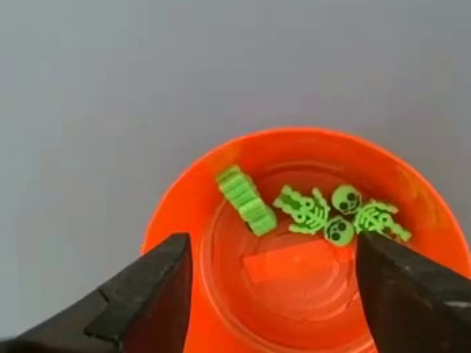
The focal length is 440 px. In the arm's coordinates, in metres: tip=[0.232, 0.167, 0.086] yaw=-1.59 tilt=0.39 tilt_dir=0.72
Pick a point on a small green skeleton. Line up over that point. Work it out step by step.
Small green skeleton: pixel (308, 209)
Spot straight below the gripper: (307, 214)
Offset right in the image ≈ 0.000 m
Offset up in the image ≈ 0.002 m
Image right, in the arm's axes = (cos(yaw), sin(yaw)) = (cos(-1.59), sin(-1.59)) = (-0.019, -1.000)
Image up, in the arm's axes = (-sin(yaw), cos(yaw)) = (1.000, -0.019)
Move = offset right * image right + offset up * image up = 0.000 * (-0.019, -1.000) + 0.002 * (1.000, -0.019) = (0.002, 0.000) m
Goal = tip + move = (0.232, 0.167) + (0.002, 0.000) = (0.234, 0.167) m
Length of the move = sqrt(0.002^2 + 0.000^2) = 0.002 m
Lined up before moving (within 0.02 m)? 0.002 < 0.02, so yes
